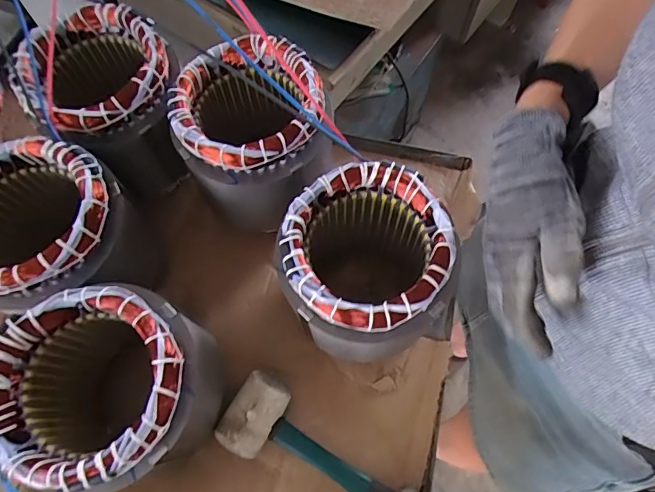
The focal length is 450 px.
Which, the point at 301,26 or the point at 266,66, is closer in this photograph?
the point at 266,66

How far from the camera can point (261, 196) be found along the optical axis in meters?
0.429

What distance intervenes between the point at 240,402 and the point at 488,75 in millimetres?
1842

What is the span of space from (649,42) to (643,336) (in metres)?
0.188

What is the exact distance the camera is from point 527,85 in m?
0.342

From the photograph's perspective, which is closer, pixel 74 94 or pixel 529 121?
pixel 529 121

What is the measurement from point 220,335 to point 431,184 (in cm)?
31.2

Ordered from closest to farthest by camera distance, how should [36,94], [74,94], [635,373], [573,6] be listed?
[635,373], [573,6], [36,94], [74,94]

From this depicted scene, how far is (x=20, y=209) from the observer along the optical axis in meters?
0.425

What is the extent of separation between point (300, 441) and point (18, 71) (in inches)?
16.69

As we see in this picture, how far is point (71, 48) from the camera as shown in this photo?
447mm

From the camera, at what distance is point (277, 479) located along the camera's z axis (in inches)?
17.31

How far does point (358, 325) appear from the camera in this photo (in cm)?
34.6

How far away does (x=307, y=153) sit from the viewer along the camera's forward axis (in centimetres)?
42.7

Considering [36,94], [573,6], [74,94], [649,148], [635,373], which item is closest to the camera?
[649,148]

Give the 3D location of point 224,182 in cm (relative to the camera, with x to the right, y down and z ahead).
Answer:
(-9.5, -5.9, 41.7)

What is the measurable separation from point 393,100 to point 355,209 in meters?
0.848

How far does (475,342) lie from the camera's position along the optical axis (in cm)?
62.3

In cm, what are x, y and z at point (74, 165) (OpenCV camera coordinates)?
(-21.4, -6.8, 38.0)

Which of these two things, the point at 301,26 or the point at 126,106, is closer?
the point at 126,106

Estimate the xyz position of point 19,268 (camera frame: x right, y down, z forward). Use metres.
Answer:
(-0.237, 0.017, 0.347)

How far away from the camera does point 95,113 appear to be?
0.401 metres

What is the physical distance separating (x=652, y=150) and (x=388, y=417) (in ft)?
1.089
